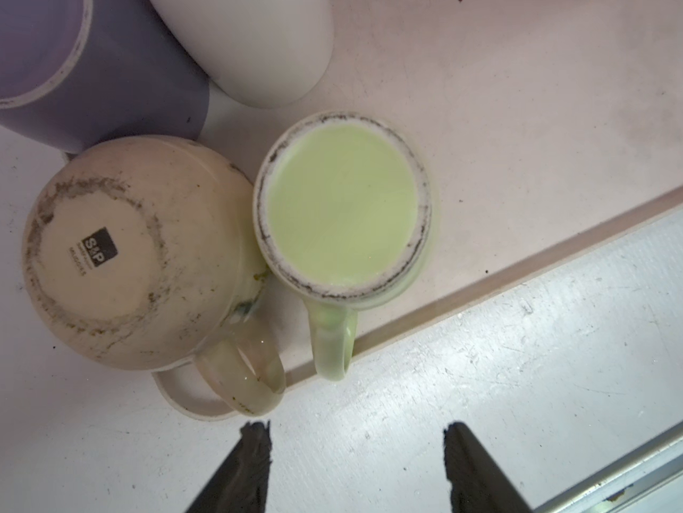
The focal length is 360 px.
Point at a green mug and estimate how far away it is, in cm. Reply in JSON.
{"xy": [341, 185], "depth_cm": 11.5}
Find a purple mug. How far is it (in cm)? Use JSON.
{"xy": [36, 36], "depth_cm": 13.4}
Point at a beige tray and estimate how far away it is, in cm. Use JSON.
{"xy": [572, 90], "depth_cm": 21.1}
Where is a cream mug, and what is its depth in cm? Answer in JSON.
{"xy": [143, 263], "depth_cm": 13.0}
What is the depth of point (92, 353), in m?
0.138
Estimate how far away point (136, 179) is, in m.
0.131
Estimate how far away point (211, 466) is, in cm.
22.4
